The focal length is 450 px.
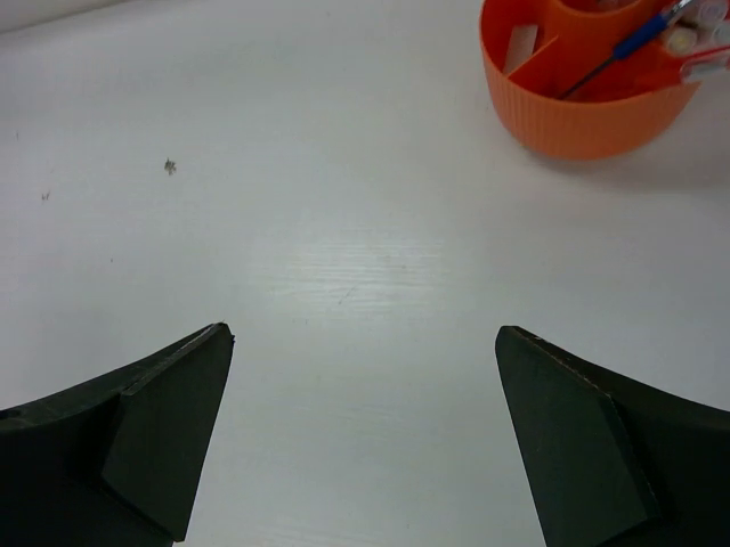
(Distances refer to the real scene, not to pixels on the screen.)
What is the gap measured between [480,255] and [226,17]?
429 millimetres

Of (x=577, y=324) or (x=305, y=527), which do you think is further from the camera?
(x=305, y=527)

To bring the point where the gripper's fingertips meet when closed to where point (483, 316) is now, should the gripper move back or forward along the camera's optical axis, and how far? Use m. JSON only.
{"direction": "forward", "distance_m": 0.200}

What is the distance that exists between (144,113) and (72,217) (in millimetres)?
153

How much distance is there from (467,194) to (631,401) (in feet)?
1.03

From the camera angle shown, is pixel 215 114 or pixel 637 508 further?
pixel 215 114

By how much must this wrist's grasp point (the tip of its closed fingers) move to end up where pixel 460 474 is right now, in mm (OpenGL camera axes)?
(72, -127, -177)

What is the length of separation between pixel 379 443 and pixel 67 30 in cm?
72.1

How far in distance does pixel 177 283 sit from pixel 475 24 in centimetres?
38.5

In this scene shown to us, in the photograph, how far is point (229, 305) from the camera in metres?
0.43

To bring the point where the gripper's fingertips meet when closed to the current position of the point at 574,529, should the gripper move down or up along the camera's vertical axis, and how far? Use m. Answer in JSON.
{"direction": "down", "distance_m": 0.034}

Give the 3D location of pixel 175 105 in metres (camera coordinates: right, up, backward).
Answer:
(-0.220, 0.197, -0.528)

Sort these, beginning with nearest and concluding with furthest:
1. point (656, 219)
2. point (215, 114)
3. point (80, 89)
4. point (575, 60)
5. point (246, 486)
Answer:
point (575, 60), point (656, 219), point (246, 486), point (215, 114), point (80, 89)

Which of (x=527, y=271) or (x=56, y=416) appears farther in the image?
(x=527, y=271)

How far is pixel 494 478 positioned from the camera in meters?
0.32

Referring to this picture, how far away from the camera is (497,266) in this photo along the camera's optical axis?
1.164 ft

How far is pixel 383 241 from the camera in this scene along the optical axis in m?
0.39

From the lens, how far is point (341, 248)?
405mm

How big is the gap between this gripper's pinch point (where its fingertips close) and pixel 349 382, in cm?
23.4

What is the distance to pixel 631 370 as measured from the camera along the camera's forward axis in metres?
0.31

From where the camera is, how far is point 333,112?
0.45 m

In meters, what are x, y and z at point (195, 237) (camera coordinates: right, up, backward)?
(-0.172, 0.035, -0.466)

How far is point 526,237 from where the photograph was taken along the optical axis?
353 millimetres

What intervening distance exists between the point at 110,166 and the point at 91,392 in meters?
0.54

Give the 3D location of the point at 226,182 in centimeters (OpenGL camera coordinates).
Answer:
(-14.1, 9.3, -47.1)

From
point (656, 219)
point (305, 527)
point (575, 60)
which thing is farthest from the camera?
point (305, 527)

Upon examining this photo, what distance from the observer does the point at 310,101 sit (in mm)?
459
